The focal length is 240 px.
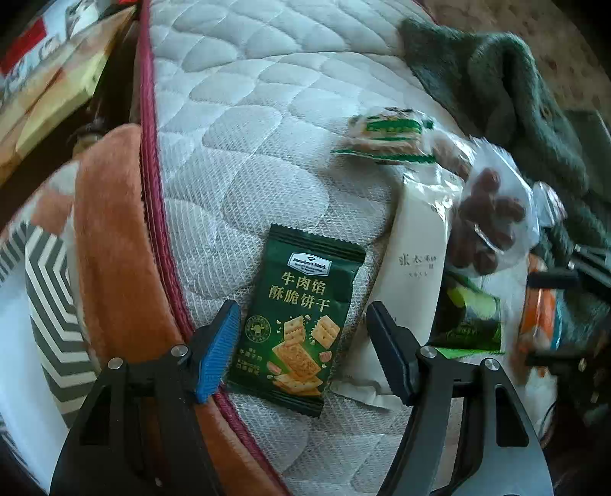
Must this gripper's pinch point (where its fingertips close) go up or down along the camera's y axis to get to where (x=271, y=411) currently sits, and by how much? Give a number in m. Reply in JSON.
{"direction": "down", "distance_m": 0.058}

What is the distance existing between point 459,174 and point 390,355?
0.142 meters

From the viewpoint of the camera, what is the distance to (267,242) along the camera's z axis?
129mm

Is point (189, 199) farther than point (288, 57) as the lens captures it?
No

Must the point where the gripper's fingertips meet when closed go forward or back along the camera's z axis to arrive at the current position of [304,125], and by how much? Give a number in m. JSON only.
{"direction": "forward", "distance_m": 0.034}

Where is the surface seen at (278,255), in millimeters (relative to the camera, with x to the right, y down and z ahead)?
(-12, 3, 123)

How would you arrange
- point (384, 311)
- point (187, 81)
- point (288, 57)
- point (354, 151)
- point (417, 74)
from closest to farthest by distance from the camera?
point (384, 311), point (354, 151), point (187, 81), point (288, 57), point (417, 74)

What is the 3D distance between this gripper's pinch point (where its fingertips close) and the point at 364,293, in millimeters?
37

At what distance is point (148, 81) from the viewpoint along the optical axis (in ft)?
0.516

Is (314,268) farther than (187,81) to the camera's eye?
No

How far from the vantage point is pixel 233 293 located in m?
0.125

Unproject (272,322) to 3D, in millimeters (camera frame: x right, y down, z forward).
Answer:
(-15, 36, 113)

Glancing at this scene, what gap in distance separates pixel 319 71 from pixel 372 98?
6.7 cm

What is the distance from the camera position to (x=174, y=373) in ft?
0.200

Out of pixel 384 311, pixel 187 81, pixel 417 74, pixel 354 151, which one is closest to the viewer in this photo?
pixel 384 311

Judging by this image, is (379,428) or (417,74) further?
(417,74)

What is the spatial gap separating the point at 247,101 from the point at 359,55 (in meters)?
0.203

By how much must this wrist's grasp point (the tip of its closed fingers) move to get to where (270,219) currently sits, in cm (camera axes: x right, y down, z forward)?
(-1.9, -5.3, 0.7)

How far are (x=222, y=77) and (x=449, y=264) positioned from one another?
257 mm

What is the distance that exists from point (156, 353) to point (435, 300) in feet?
0.488

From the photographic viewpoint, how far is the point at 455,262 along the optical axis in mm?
122

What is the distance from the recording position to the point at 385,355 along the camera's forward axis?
85 mm

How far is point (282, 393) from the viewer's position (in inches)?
4.14

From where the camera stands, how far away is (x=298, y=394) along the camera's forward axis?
0.342 ft

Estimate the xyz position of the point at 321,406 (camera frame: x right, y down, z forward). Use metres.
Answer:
(0.010, 0.083, 0.104)

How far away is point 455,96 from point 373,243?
337 mm

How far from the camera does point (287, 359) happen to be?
10.7 cm
